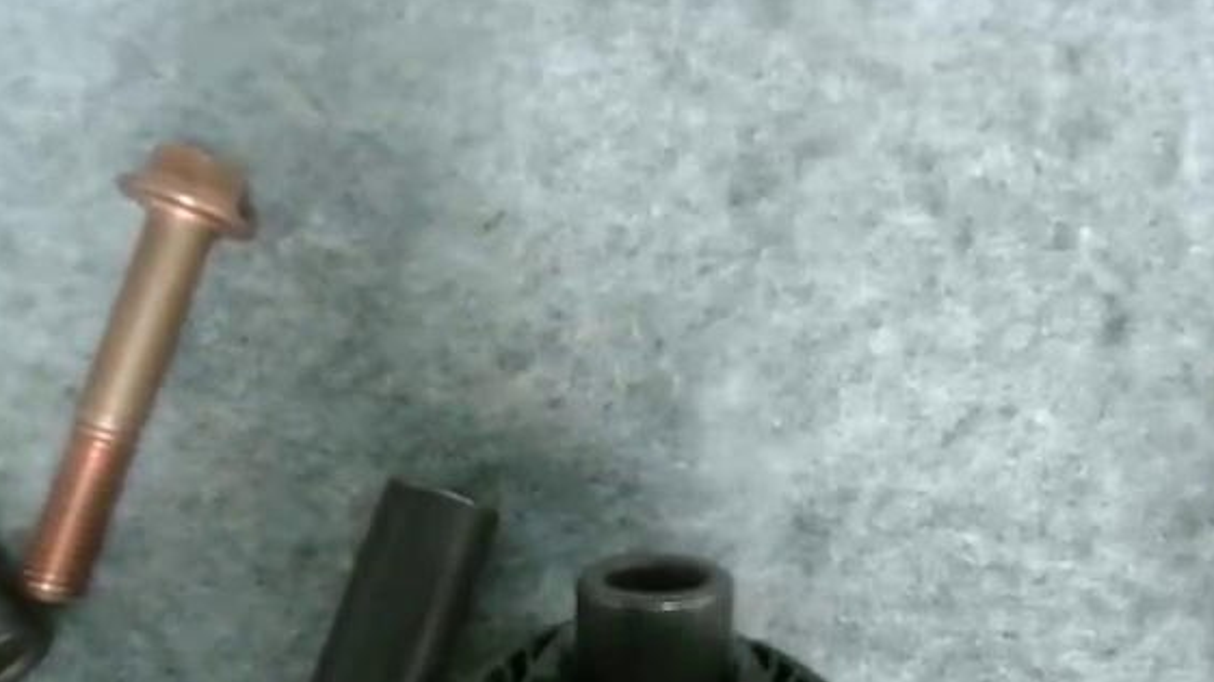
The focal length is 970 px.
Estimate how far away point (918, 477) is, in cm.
15.4
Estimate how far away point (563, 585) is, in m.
0.151
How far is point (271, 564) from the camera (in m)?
0.152
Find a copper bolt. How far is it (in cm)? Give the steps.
Location: (193, 202)
Edges: (101, 546), (199, 151)
Size in the image = sqrt((199 - 101)**2 + (546 - 151)**2) = 407 px
Physical size ~ 6.4 cm
Distance from the camera = focal length * physical size / size in the image = 970 * 6.4 / 407 = 15.3 cm
